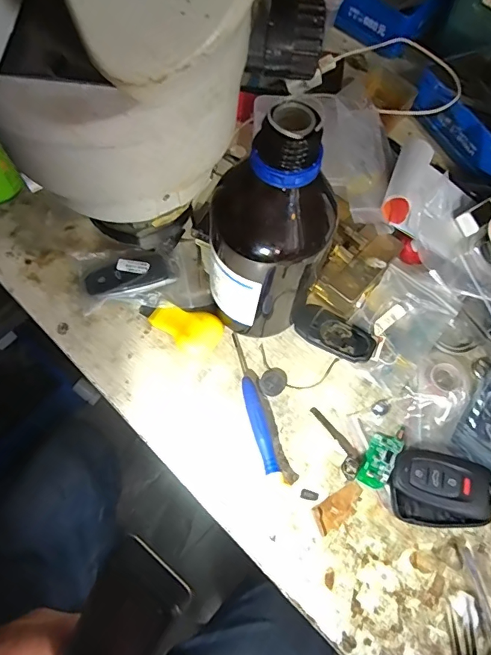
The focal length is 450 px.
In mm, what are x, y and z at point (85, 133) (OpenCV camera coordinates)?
(-53, -64, 149)

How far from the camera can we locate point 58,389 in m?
0.952

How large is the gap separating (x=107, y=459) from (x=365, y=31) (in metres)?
0.637

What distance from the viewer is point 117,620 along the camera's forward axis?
0.666ft

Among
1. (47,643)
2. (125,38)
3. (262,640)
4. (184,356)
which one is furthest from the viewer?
(262,640)

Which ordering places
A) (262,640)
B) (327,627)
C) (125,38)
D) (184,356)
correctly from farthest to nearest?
(262,640) > (184,356) > (327,627) > (125,38)

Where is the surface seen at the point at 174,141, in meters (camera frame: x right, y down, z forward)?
(-0.026, -0.069, 0.168)

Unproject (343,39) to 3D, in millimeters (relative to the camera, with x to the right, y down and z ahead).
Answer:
(114, -335, 527)

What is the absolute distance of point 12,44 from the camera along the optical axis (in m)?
0.137

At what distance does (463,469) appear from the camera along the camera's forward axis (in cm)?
32.3

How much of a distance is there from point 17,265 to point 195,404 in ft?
0.629

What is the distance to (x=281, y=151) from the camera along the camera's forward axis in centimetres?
22.3

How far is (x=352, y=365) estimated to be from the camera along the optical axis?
0.364m

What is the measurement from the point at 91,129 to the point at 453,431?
320 millimetres

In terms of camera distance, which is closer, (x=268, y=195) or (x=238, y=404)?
(x=268, y=195)

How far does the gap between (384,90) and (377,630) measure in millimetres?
488

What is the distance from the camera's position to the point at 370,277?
371 mm

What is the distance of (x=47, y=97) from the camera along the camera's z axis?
145 mm

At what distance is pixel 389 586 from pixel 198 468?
5.94 inches

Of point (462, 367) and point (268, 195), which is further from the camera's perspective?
point (462, 367)

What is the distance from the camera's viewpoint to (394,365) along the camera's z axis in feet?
1.185

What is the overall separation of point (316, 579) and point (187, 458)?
0.119 m

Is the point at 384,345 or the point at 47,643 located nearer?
the point at 47,643
